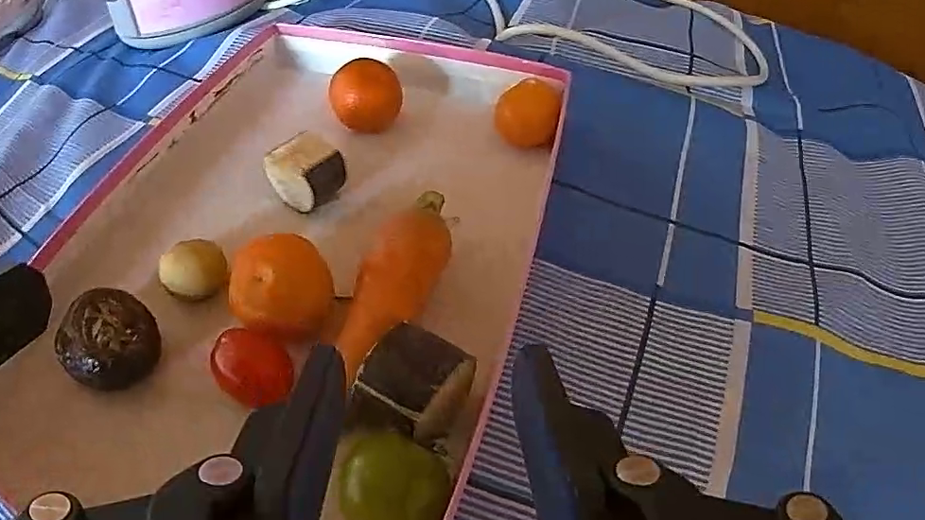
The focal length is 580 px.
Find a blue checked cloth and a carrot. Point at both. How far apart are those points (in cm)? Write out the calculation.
Blue checked cloth: pixel (826, 280), depth ≈ 23.1 cm
Carrot: pixel (405, 259), depth ≈ 21.2 cm
Gap in the image plane ≈ 20.1 cm
Depth gap = 23.1 - 21.2 = 1.9 cm
Distance = √(gap in the image plane² + depth gap²) = √(20.1² + 1.9²) = 20.2 cm
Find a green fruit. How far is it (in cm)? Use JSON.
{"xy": [394, 485], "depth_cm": 14.9}
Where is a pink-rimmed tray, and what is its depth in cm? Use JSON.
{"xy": [38, 434], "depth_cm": 17.6}
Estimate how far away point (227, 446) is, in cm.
18.1
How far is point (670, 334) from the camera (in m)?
0.218
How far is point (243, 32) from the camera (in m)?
0.388
